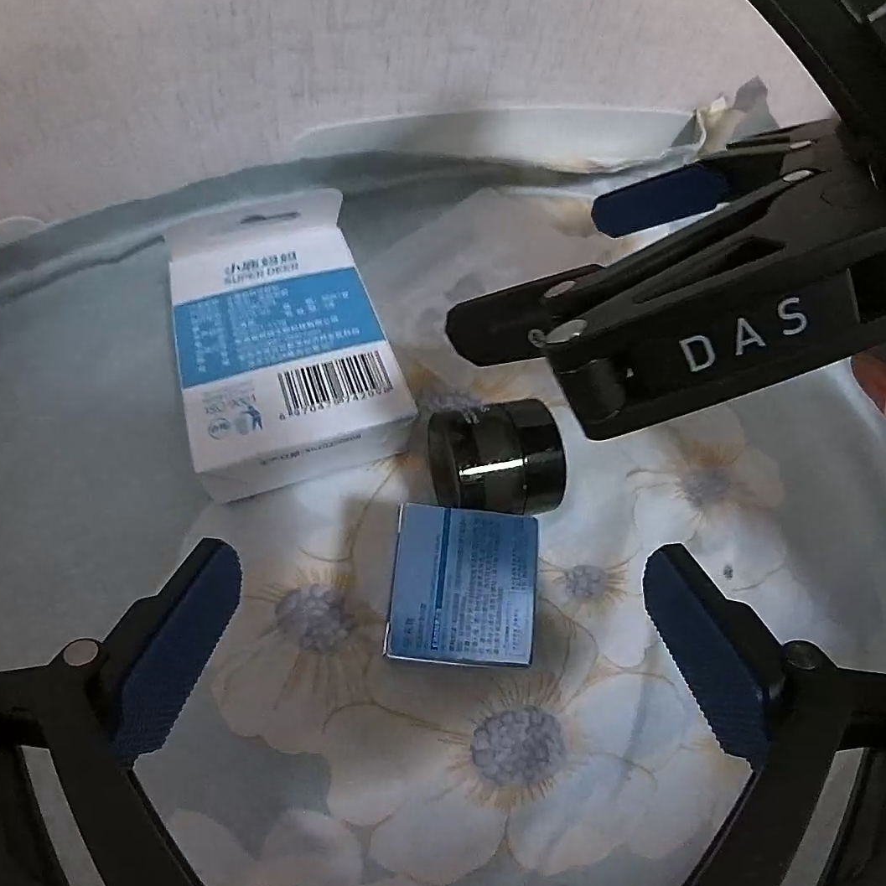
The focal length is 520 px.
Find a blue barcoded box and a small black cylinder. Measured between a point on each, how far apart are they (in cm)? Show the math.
Blue barcoded box: at (464, 573), depth ≈ 15.0 cm
Small black cylinder: at (492, 456), depth ≈ 16.1 cm
Gap across the image ≈ 3.6 cm
Depth gap = 16.1 − 15.0 = 1.1 cm
Total distance = √(gap across the image² + depth gap²) = √(3.6² + 1.1²) = 3.8 cm
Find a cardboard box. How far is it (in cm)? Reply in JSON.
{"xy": [292, 385], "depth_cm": 17.0}
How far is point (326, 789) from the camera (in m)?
0.128
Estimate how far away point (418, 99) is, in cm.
18.2
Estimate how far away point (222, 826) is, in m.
0.115
